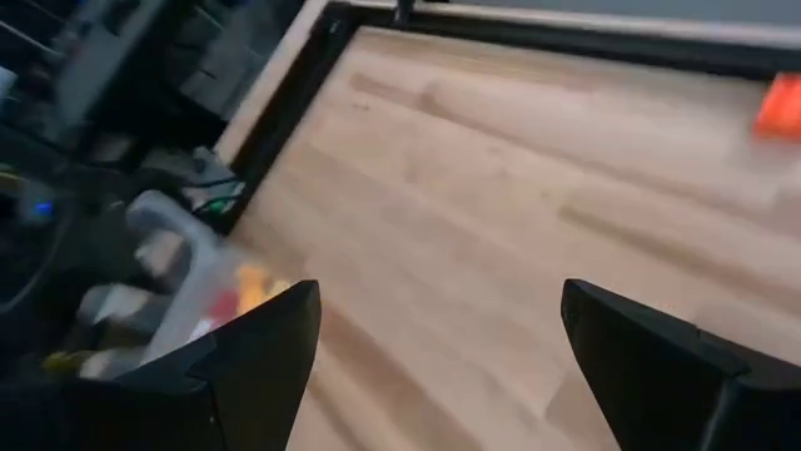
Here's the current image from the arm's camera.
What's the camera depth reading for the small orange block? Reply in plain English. The camera's distance to the small orange block comes out to 0.252 m.
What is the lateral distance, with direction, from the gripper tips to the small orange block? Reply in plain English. Compared with the fingertips, the small orange block sits off to the side by 0.221 m to the right.
